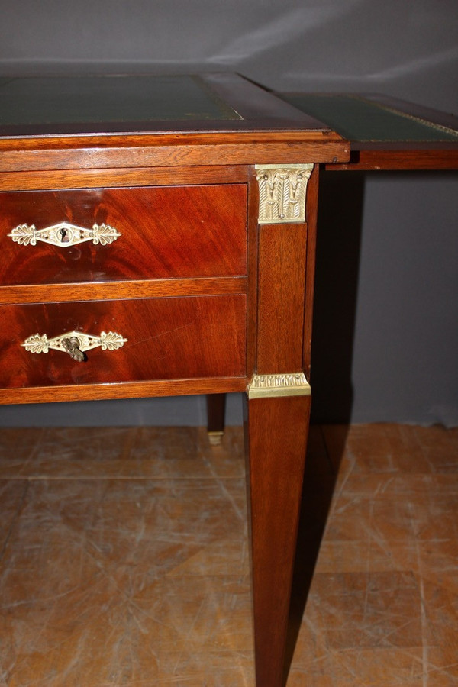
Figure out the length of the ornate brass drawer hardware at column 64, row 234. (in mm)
Approximately 120 mm.
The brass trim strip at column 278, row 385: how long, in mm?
close to 71 mm
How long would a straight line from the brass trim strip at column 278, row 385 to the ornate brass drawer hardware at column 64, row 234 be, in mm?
298 mm
